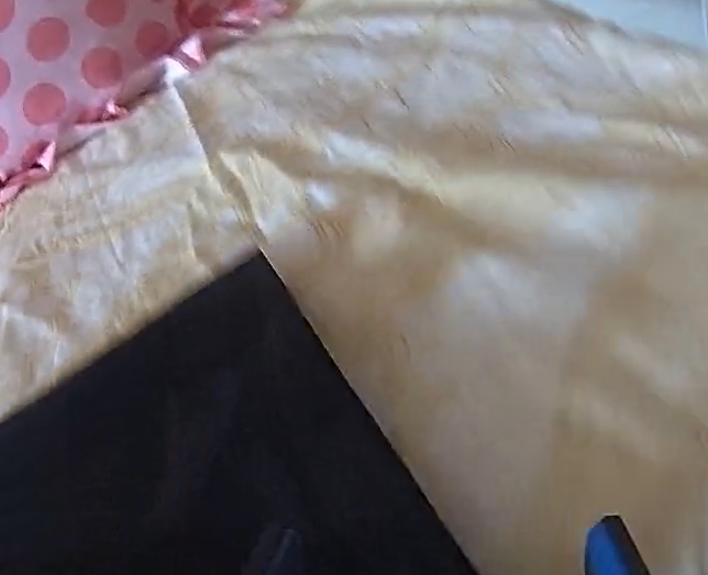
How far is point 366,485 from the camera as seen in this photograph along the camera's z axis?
0.500 ft

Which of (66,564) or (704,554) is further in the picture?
(66,564)

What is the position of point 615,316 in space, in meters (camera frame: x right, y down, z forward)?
(0.065, 0.006, 0.162)

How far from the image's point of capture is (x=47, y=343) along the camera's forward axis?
0.842ft

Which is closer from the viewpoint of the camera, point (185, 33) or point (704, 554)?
point (704, 554)

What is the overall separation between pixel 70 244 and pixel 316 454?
0.20 meters

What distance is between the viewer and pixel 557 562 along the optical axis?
0.12m

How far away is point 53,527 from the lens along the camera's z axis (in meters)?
0.18

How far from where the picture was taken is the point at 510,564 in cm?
12.9

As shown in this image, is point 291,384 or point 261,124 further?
point 261,124

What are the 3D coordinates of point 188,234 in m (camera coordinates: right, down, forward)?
(-0.066, -0.022, 0.267)

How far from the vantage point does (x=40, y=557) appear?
0.17m

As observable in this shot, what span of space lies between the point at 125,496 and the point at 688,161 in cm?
19.4

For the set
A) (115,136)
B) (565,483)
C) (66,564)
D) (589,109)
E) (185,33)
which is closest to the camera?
(565,483)

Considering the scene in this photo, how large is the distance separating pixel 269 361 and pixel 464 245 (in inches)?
2.61

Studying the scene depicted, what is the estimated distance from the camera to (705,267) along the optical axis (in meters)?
0.16

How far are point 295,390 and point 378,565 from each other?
0.191 feet

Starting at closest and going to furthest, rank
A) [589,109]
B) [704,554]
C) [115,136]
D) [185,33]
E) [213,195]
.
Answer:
[704,554] < [589,109] < [213,195] < [115,136] < [185,33]

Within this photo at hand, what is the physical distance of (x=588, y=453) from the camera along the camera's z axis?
139 millimetres

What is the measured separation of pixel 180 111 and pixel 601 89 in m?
0.23

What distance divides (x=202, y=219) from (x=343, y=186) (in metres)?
0.06

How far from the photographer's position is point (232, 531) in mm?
154

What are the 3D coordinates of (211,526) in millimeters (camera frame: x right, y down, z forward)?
(-36, 58, 157)
